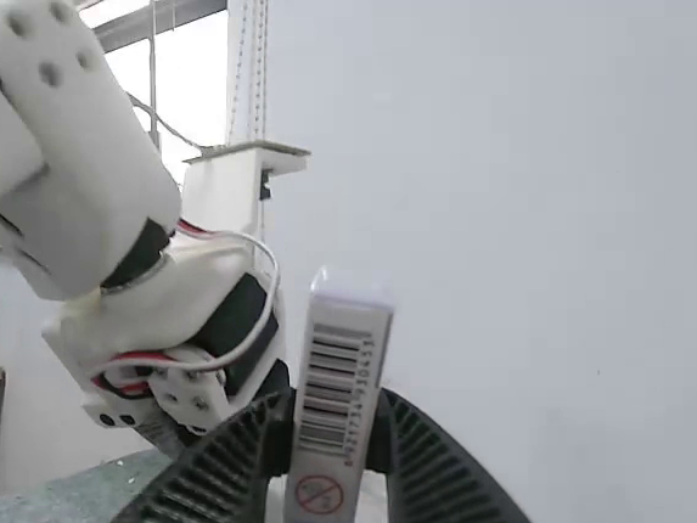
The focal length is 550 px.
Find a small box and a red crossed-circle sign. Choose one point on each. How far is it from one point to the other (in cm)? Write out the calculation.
Small box: pixel (332, 416), depth ≈ 11.3 cm
Red crossed-circle sign: pixel (318, 494), depth ≈ 12.0 cm
Offset in the image plane ≈ 1.9 cm
Depth offset = 12.0 - 11.3 = 0.7 cm
Straight-line distance = √(offset in the image plane² + depth offset²) = √(1.9² + 0.7²) = 2.0 cm
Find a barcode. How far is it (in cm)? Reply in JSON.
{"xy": [331, 367], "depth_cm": 10.9}
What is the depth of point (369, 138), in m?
0.509
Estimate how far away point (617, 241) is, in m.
0.368
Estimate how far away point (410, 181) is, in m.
0.476
